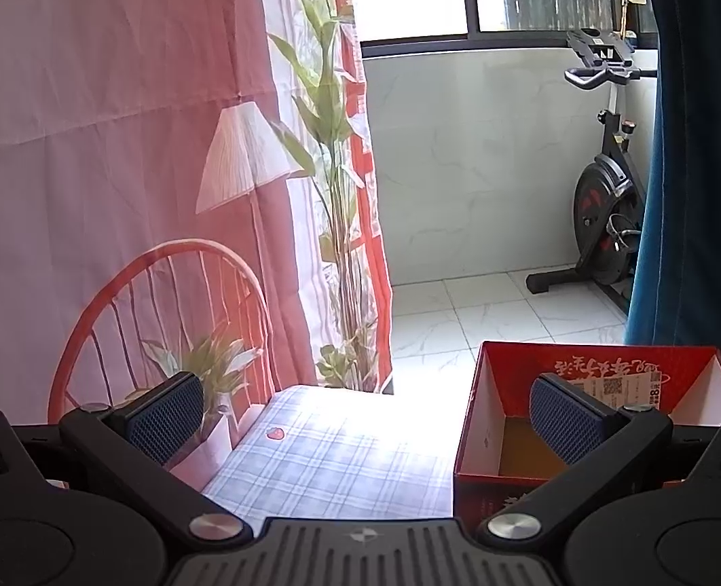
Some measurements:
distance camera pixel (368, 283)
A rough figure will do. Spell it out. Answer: One hundred ten centimetres
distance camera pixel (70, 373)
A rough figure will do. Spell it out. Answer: Forty-one centimetres
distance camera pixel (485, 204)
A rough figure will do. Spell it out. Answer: Two hundred fifteen centimetres
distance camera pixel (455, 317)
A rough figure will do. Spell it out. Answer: One hundred ninety-five centimetres
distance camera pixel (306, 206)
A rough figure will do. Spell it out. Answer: Eighty-four centimetres
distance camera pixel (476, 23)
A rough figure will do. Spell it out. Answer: One hundred ninety-one centimetres
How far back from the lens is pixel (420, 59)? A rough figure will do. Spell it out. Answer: One hundred ninety centimetres
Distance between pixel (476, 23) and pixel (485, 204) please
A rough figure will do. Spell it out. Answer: Eighty centimetres
